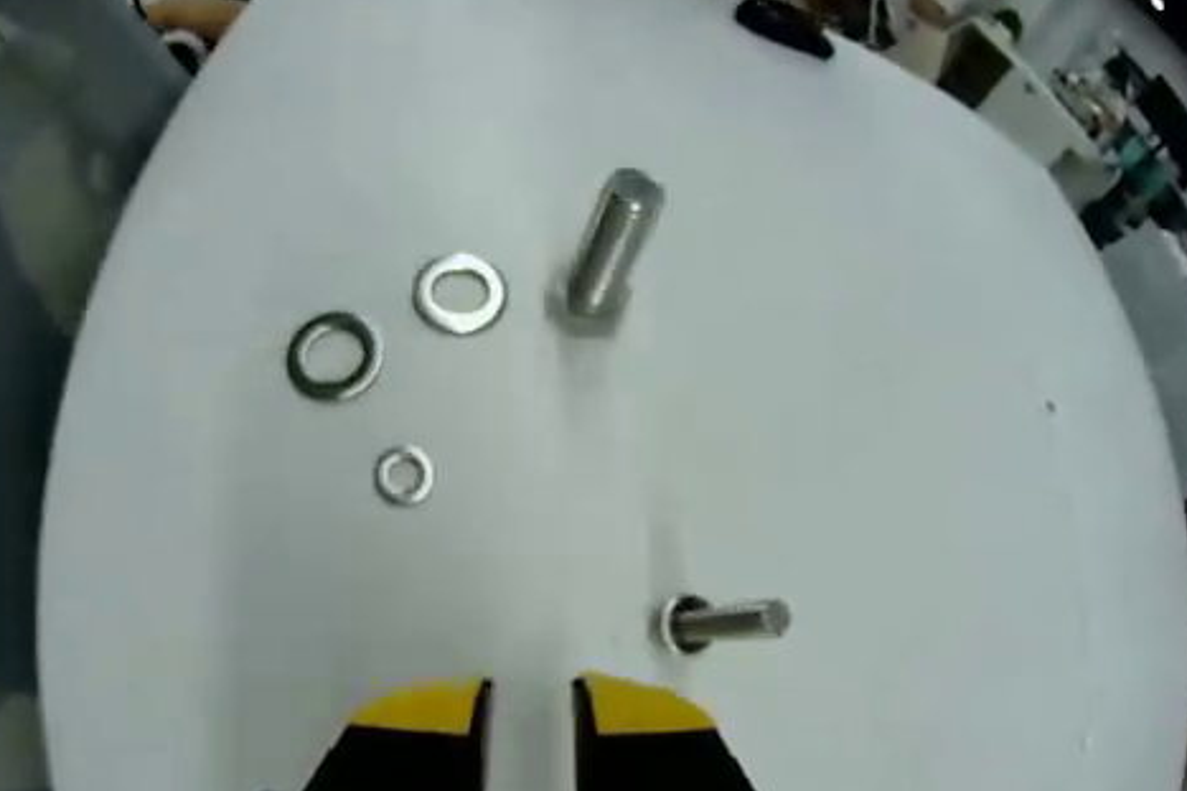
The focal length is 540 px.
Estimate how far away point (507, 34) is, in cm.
27.7
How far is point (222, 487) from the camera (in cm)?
16.1
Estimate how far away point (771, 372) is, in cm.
20.8
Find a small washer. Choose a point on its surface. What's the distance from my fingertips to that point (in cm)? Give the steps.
Where the fingertips would meet: at (530, 688), depth ~ 12.5 cm
Small washer: at (456, 265), depth ~ 20.1 cm
Ahead = object depth - fingertip depth = 20.1 - 12.5 = 7.6 cm
Right of the fingertips ~ -2.7 cm
Down from the fingertips ~ -13.1 cm
Total distance = sqrt(ahead**2 + right**2 + down**2) = sqrt(7.6**2 + (-2.7)**2 + (-13.1)**2) = 15.4 cm
